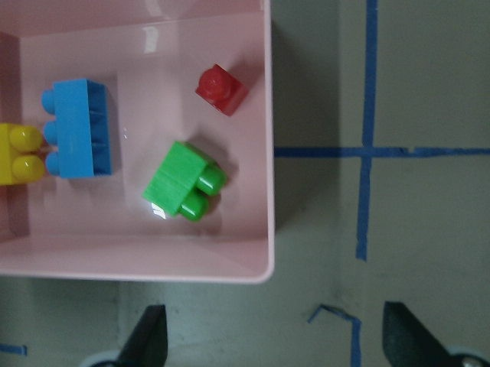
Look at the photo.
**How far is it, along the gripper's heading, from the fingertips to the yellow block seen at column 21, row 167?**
20.9 cm or so.

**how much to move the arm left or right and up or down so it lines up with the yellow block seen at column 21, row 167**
Move 24.3 cm to the left and 5.1 cm up to align with the yellow block seen at column 21, row 167.

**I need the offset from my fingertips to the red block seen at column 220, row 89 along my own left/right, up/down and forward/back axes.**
Travel 3.6 cm to the left, 12.2 cm up and 16.7 cm forward.

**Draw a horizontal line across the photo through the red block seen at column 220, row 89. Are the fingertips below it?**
Yes.

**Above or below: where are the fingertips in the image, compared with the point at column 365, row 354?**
In the image, the fingertips are above the point at column 365, row 354.

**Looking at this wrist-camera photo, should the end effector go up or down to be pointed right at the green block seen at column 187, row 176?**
Up from the camera's view.

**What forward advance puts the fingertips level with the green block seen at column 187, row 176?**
17.5 cm from the fingertips.

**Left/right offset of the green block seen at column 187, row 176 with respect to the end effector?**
About 6.7 cm to the left.

